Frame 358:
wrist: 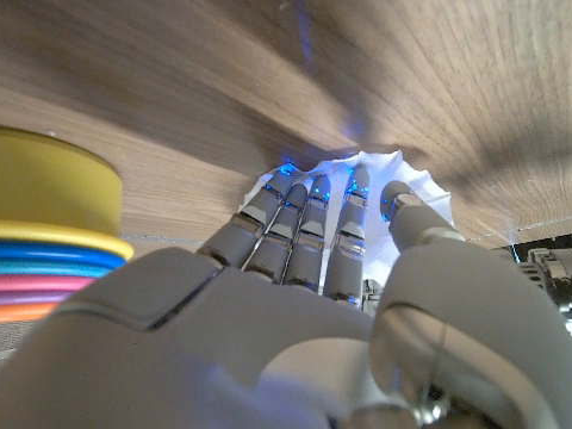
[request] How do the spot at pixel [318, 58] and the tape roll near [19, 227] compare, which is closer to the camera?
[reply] Looks like the spot at pixel [318, 58].
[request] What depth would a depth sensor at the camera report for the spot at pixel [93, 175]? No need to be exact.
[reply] Roughly 6 inches.
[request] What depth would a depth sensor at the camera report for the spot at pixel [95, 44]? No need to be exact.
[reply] It's about 4 inches away.
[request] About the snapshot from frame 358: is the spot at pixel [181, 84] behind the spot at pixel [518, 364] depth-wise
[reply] yep
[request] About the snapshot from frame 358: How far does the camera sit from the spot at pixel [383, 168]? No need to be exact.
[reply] It's about 6 inches away.
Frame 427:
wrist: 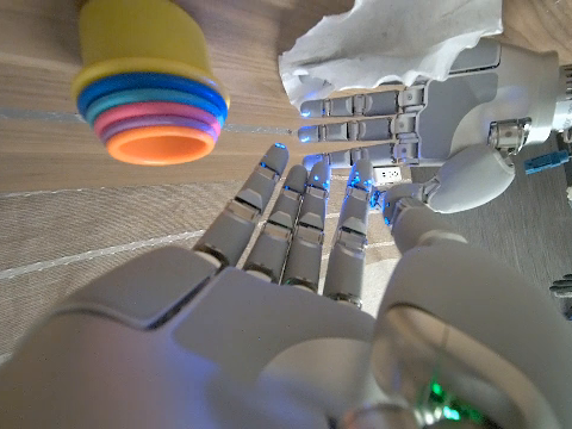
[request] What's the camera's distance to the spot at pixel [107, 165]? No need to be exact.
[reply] I'd say 16 inches.
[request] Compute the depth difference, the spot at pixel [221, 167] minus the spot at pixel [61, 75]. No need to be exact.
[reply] My estimate is 11 inches.
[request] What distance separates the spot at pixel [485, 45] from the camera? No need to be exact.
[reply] Depth: 7 inches.
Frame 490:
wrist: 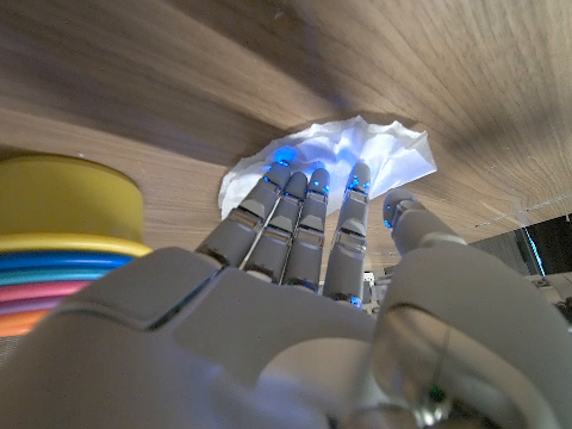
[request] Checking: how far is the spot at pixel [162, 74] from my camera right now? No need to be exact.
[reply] Roughly 4 inches.
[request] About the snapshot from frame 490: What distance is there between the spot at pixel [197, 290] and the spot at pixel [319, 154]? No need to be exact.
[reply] They're about 4 inches apart.
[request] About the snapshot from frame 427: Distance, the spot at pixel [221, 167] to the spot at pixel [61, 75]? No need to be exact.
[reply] It's about 11 inches.
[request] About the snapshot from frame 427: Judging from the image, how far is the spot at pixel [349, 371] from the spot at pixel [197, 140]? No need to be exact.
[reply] 7 inches
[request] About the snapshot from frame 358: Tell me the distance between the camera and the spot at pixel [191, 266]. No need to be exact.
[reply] It's 3 inches away.
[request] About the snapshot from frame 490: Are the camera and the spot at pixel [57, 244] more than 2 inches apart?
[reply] yep
